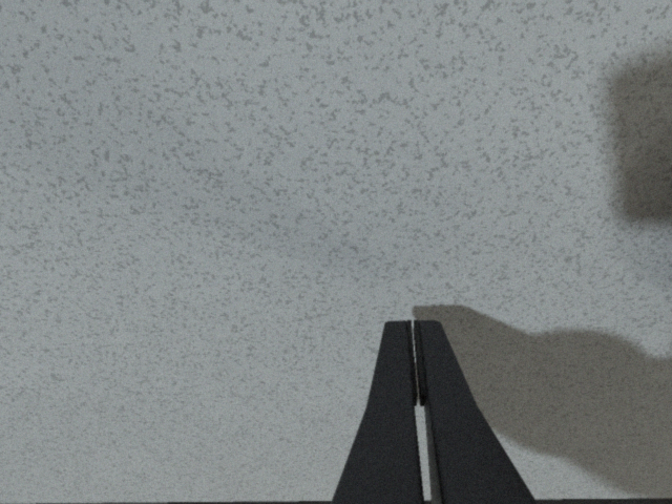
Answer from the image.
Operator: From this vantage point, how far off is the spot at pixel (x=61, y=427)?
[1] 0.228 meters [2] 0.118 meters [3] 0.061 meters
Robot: 1
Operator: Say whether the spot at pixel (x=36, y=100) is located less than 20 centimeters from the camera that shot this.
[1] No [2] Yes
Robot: 2
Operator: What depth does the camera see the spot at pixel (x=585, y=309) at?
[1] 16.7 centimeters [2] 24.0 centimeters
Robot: 1
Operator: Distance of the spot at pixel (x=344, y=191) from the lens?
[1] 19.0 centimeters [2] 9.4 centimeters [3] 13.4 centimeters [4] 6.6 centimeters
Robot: 3
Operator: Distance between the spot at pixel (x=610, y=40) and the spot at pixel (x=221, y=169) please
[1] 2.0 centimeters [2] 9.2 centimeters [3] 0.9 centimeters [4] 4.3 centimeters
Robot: 2
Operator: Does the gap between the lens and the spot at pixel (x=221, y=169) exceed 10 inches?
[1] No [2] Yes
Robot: 1
